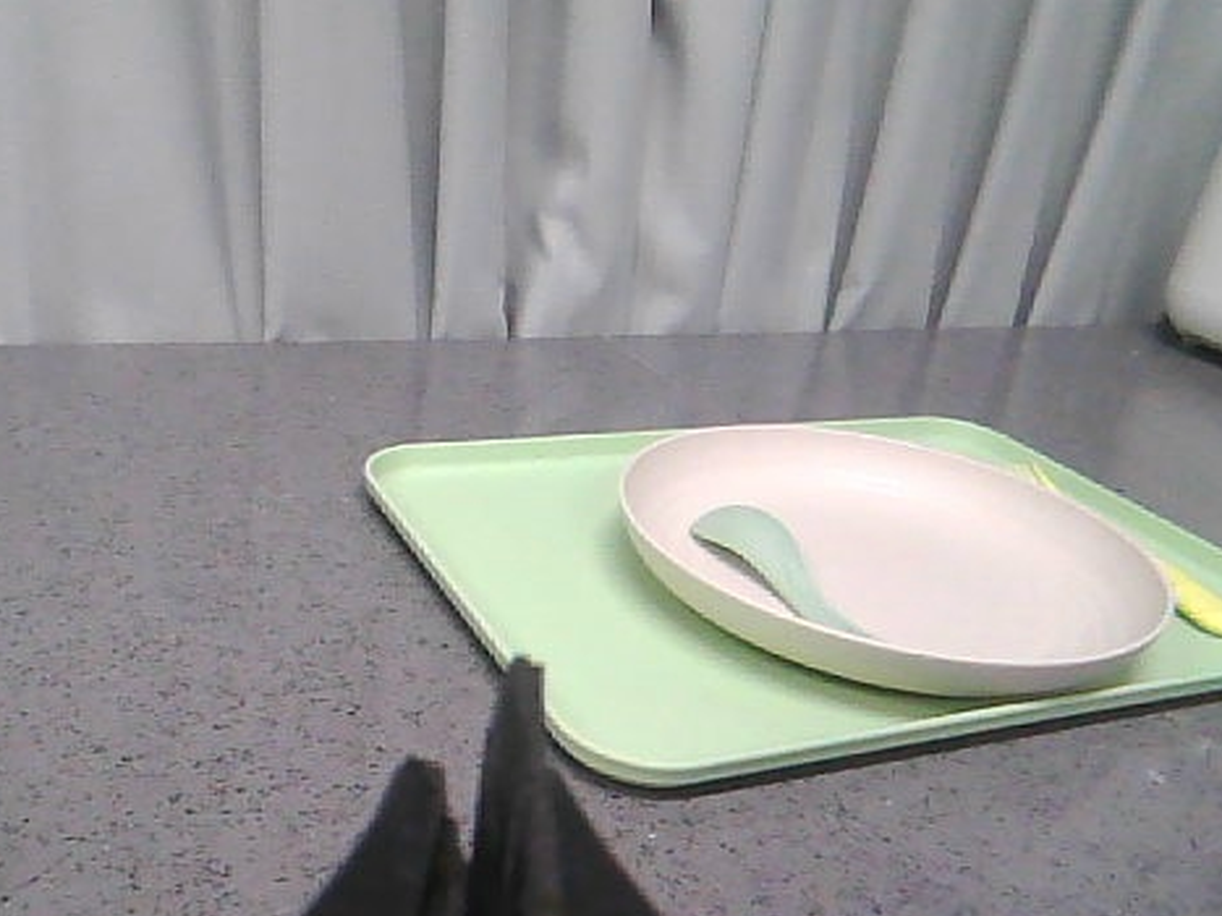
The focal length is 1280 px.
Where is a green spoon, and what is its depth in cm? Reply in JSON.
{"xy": [741, 529], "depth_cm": 55.8}
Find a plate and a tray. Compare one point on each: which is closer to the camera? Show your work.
Plate: pixel (987, 584), depth: about 57.1 cm
Tray: pixel (660, 702), depth: about 45.5 cm
Compare the depths: 45.5 < 57.1
Answer: tray
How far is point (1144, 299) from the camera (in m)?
1.06
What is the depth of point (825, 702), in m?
0.47
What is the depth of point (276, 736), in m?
0.42
